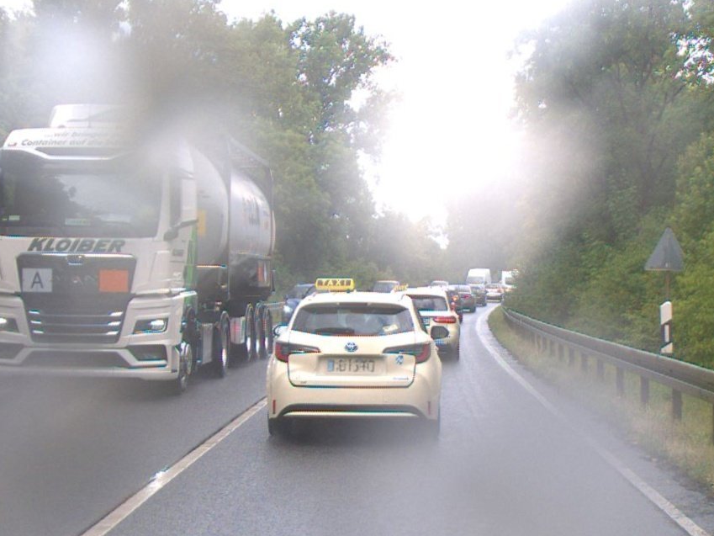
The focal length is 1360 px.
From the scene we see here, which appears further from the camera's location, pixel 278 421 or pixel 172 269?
pixel 172 269

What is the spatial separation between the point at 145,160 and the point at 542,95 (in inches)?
1078

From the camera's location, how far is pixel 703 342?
19833 millimetres

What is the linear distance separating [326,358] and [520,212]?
65793 mm

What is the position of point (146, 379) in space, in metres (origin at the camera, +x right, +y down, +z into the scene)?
(-2.90, 1.46, 18.86)

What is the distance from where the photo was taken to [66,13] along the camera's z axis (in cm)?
4573

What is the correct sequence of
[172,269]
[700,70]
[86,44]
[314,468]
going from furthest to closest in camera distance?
[86,44], [700,70], [172,269], [314,468]

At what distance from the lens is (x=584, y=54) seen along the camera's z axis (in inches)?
1659

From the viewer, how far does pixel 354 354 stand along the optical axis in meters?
12.7

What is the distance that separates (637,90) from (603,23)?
271 cm

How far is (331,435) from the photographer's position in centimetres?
1406

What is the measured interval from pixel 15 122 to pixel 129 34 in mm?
18487

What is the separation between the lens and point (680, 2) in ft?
137

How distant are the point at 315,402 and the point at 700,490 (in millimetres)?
3911

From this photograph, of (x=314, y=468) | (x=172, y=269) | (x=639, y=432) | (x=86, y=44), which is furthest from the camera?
(x=86, y=44)

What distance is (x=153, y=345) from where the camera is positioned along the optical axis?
18.6m

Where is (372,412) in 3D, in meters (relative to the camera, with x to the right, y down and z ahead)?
(0.15, 1.30, 12.77)

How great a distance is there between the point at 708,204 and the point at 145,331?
11.0 m

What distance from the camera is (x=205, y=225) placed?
898 inches

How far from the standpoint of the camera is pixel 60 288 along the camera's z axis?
18819 millimetres

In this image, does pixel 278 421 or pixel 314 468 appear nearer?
pixel 314 468

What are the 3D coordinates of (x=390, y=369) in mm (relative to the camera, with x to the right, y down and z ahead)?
(316, 910, 12768)
